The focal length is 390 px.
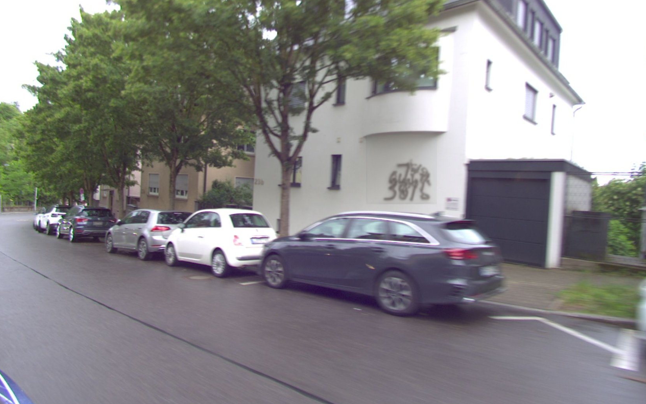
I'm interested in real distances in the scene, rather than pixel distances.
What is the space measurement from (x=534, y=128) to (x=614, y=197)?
31.1 feet

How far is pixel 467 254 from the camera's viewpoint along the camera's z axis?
5.17 meters

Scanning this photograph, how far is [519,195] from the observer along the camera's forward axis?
1040cm

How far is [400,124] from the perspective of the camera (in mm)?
11808

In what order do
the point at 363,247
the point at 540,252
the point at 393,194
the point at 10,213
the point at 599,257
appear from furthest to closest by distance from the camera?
the point at 10,213, the point at 393,194, the point at 540,252, the point at 599,257, the point at 363,247

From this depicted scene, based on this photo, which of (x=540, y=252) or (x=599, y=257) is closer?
(x=599, y=257)

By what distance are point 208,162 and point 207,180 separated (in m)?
4.56

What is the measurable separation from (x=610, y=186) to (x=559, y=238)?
14.7 meters

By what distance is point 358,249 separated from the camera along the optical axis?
19.6 ft

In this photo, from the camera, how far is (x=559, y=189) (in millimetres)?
9662

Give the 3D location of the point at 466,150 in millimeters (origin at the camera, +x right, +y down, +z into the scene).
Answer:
(4043, -1403, 11023)

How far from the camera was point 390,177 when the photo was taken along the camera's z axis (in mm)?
13129

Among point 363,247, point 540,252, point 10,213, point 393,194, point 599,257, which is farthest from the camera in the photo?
point 10,213

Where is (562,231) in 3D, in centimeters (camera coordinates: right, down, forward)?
(585, 71, 964)

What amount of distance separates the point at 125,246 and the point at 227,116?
21.8ft

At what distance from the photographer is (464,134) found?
36.2 feet

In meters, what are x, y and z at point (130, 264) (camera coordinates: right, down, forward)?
(-5.11, 1.61, 10.30)

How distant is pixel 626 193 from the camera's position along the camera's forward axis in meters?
20.6

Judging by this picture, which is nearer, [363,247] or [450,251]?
[450,251]

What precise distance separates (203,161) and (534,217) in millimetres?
13703

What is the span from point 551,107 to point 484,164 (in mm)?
9077

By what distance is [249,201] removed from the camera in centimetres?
2095

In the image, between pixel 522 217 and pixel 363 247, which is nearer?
pixel 363 247
